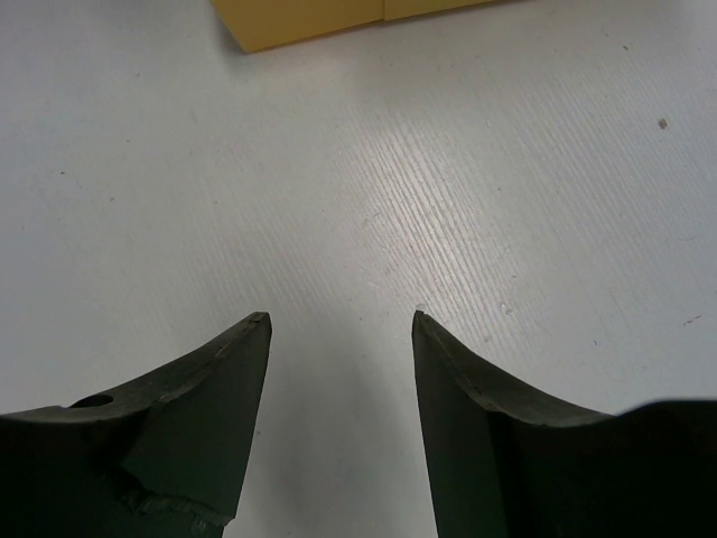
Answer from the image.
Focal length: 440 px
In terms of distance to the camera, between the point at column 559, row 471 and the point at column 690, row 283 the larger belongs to the point at column 690, row 283.
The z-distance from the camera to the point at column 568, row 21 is 29 cm.
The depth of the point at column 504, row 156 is 29 cm.
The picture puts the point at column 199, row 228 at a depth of 29 cm.
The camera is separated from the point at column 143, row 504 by 7 cm.
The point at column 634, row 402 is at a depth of 27 cm.
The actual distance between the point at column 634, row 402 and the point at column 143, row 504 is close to 30 cm.
